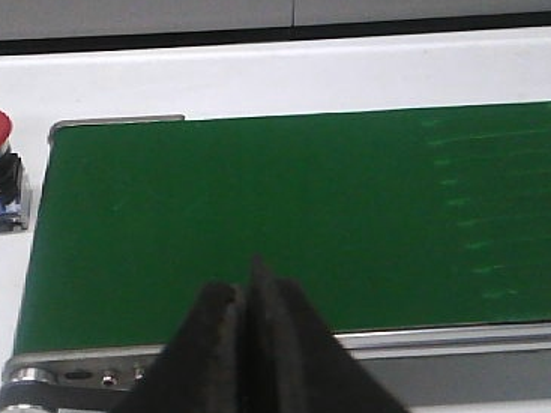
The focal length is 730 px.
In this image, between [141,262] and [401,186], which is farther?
[401,186]

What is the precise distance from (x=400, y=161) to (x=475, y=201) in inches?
1.81

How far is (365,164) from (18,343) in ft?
0.659

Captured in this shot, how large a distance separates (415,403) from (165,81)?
0.997 feet

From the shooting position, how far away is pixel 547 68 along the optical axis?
1.894 feet

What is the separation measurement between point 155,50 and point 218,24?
0.182 feet

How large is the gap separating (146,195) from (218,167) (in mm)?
43

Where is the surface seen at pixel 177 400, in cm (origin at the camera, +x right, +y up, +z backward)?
(-1.1, -2.1, -8.2)

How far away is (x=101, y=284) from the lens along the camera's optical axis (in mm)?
352

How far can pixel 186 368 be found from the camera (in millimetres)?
91

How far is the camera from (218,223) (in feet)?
1.246

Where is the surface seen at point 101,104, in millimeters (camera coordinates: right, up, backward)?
(-130, 76, -542)

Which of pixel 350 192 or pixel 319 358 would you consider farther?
pixel 350 192

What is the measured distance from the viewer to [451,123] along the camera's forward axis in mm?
432

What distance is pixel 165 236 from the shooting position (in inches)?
14.69

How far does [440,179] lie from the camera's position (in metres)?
0.402

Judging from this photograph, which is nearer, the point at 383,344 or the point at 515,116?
the point at 383,344

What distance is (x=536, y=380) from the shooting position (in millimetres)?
385

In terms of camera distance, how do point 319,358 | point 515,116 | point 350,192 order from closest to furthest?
point 319,358 → point 350,192 → point 515,116

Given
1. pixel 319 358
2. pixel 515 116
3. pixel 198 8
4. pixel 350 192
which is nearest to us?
pixel 319 358

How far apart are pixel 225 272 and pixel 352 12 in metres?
0.313

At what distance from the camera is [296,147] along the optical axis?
0.417 meters

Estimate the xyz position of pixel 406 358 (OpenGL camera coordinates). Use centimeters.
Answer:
(6.0, -7.0, -35.2)
